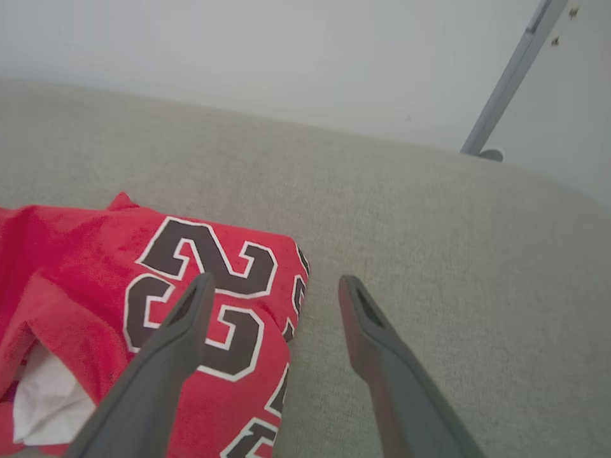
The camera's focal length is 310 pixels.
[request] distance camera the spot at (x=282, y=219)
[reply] 287 mm.
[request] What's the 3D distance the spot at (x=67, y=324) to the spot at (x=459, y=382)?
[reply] 229 mm.
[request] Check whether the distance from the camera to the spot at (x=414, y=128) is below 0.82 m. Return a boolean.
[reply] True
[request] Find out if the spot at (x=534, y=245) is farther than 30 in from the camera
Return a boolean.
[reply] False
